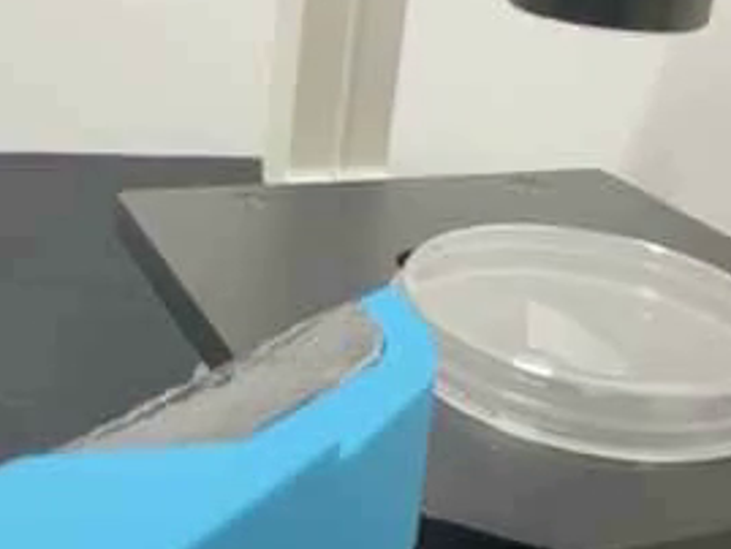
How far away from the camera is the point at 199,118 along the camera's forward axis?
956mm

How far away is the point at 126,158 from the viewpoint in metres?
0.946

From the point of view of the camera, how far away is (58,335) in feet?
2.145

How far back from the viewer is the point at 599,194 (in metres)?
0.409

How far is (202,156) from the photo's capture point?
969 mm

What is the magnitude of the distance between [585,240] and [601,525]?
116 mm

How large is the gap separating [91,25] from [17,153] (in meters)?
0.120

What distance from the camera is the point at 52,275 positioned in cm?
72.3

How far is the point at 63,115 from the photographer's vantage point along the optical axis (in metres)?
0.928

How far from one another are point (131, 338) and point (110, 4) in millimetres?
352

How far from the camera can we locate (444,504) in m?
0.225

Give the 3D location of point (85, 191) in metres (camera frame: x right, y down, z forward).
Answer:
(-0.209, -0.061, 0.866)

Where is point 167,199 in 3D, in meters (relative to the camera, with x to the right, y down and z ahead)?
(-0.060, -0.022, 0.354)

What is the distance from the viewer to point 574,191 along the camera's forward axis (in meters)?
0.409

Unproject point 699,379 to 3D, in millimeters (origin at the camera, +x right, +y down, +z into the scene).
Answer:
(74, 23, 278)

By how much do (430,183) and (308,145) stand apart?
0.043 metres
